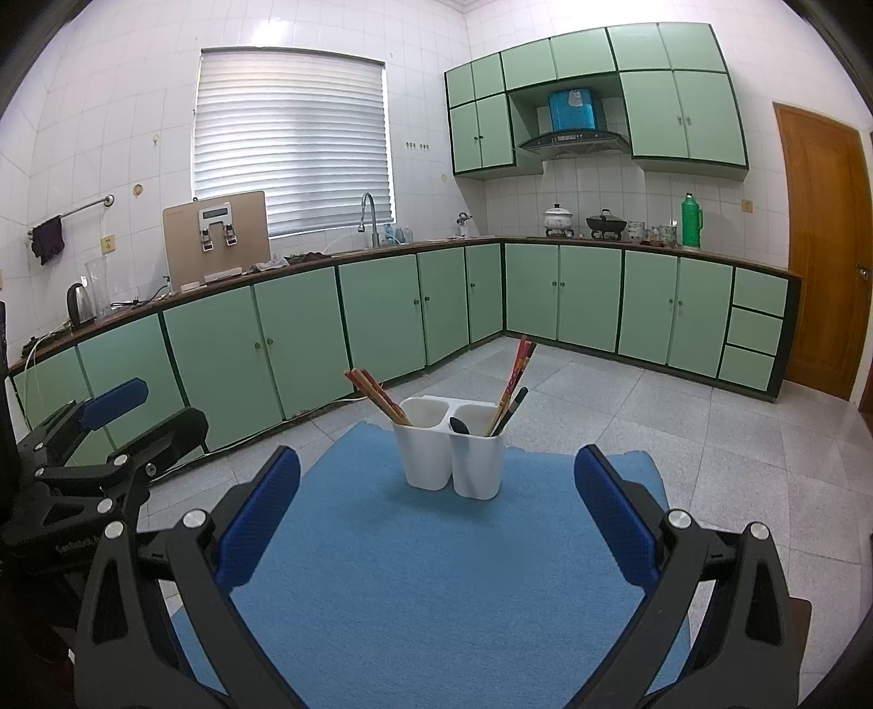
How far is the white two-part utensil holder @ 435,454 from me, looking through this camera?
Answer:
0.432 m, roughly.
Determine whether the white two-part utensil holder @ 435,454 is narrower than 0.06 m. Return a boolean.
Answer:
False
